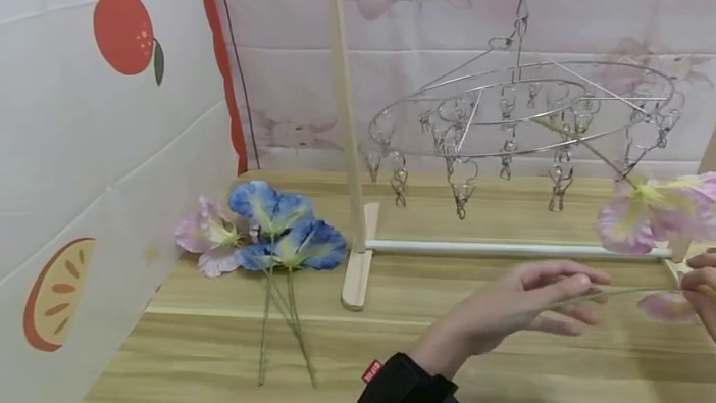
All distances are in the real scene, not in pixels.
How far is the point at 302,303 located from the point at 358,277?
7.8 centimetres

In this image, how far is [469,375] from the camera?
1.729ft

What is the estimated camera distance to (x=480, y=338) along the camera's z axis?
0.39m

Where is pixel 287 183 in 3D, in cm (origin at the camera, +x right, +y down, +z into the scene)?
(-12.8, -3.7, 92.1)

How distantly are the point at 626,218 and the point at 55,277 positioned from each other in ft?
1.85

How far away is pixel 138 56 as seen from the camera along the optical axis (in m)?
0.58

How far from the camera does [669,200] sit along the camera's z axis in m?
0.46

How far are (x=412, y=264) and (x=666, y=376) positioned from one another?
31.8 cm

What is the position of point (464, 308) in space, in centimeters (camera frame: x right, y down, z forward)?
(8.6, 9.4, 39.2)

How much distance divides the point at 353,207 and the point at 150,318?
285 mm

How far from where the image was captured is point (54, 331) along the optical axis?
0.51 metres

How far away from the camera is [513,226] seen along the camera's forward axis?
0.72m

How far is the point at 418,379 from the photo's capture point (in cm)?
37.1

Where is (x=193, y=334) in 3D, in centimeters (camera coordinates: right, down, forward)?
(-18.8, 16.9, 60.9)

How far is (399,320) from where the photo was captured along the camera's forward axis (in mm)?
596

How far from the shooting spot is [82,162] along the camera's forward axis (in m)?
0.54

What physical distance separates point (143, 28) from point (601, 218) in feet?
1.86
